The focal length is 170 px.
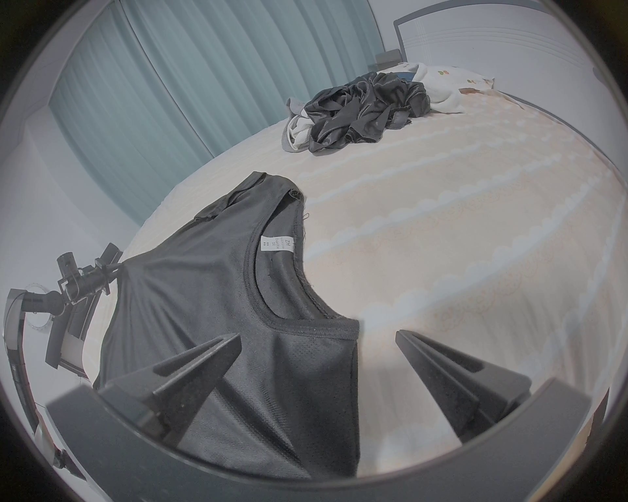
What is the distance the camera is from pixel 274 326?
0.392ft

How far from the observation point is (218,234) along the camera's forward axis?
0.24 m

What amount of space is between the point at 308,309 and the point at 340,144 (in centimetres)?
29.1

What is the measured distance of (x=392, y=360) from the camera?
0.281ft

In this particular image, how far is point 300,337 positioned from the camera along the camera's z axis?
108mm

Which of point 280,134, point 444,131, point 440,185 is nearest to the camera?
point 440,185

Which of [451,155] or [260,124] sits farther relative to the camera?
[260,124]

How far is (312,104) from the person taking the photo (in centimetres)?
26.5

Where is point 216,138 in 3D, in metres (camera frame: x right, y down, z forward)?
(-0.859, -0.999, 1.204)

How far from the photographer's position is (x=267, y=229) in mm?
197

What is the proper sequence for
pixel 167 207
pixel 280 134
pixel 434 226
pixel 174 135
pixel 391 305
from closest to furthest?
1. pixel 391 305
2. pixel 434 226
3. pixel 280 134
4. pixel 167 207
5. pixel 174 135

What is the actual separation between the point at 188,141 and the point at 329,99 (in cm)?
162.1

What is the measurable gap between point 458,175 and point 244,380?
0.952 feet

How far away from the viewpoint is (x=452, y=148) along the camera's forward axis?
18.1 centimetres

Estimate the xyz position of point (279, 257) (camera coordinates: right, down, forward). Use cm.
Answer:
(-3.1, 0.5, 15.4)

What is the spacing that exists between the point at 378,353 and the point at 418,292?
48 mm

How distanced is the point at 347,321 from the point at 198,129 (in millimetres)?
1813

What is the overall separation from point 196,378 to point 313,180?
253 millimetres

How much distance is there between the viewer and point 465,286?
91mm

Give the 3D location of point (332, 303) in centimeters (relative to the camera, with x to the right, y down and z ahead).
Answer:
(1.4, 3.9, 12.3)

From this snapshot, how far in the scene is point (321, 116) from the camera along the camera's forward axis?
0.901ft

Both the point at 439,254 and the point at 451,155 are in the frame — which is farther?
the point at 451,155

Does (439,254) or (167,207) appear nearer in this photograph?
(439,254)
